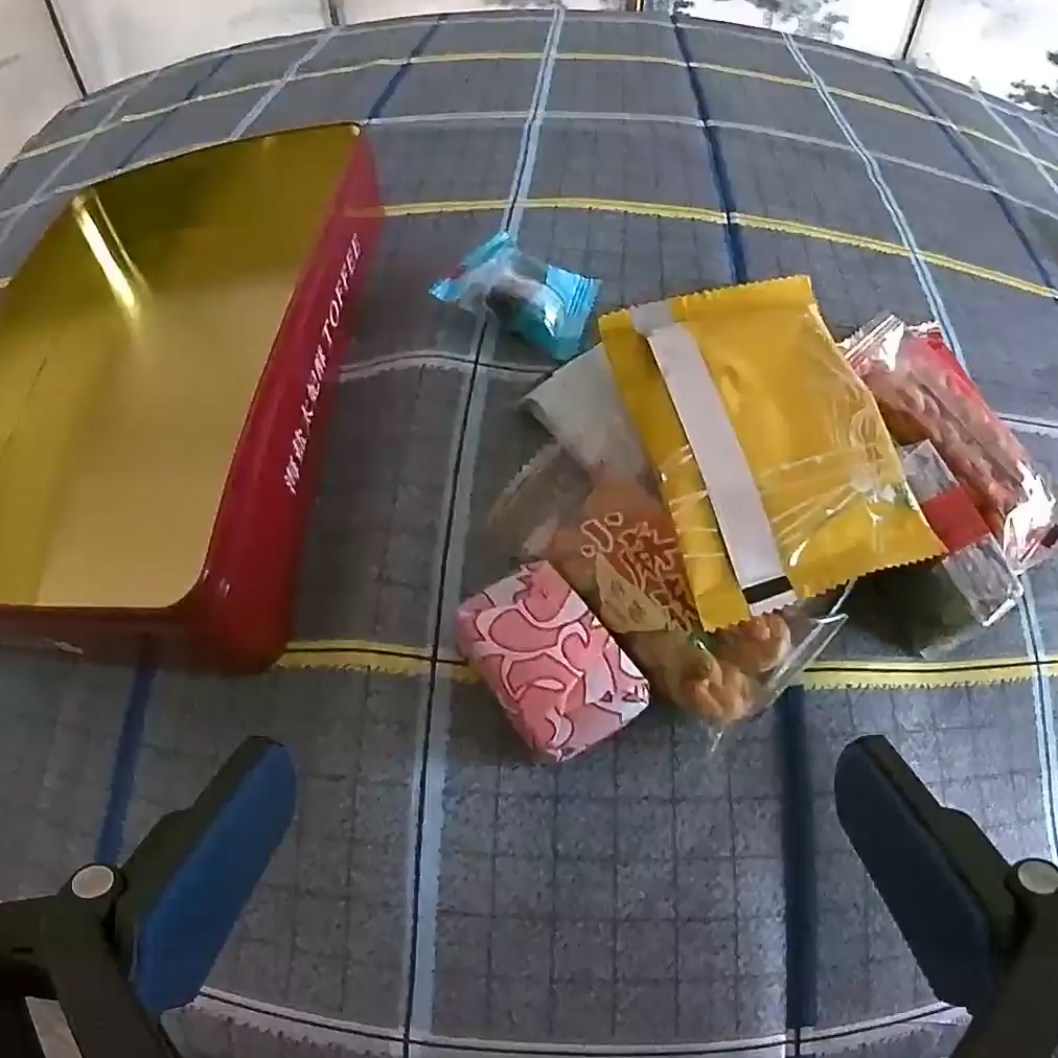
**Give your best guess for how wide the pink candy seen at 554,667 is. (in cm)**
3.3 cm

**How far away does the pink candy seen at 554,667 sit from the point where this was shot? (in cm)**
15.8 cm

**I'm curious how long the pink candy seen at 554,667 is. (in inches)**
2.0 in

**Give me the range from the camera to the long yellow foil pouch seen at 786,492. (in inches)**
6.1 in

